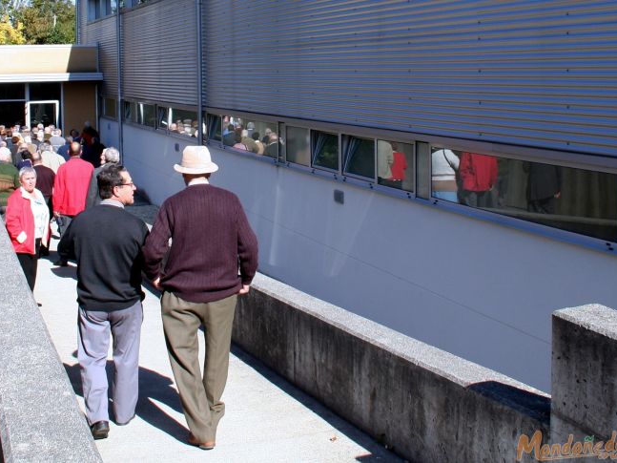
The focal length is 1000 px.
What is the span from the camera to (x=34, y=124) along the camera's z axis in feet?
109

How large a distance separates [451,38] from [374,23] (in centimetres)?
186

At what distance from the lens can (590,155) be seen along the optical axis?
7.62 m

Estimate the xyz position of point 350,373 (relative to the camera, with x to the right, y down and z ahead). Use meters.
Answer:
(0.26, 0.89, 6.27)

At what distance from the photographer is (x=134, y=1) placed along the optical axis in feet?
83.3

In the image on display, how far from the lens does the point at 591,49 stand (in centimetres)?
761

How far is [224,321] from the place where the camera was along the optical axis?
5.89 m

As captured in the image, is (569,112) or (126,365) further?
(569,112)

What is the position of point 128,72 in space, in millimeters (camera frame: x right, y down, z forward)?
(-4863, -4297, 26807)

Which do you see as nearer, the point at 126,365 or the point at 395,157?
the point at 126,365

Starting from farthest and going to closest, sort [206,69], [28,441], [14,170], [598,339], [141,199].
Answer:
1. [141,199]
2. [206,69]
3. [14,170]
4. [598,339]
5. [28,441]

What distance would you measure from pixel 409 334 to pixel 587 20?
4038mm

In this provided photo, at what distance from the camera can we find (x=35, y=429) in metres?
3.02

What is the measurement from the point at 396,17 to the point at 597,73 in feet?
11.9

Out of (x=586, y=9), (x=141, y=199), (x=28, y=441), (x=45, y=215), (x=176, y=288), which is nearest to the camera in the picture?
(x=28, y=441)

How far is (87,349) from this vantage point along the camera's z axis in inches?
245

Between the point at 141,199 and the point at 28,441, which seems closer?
the point at 28,441

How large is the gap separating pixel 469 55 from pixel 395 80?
159 cm

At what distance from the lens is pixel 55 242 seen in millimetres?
16424

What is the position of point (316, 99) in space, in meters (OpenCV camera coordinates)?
(0.10, -1.73, 13.10)

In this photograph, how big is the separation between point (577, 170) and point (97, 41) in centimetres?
2580

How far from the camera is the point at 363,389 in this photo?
611 cm

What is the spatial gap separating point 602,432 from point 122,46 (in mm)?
24811
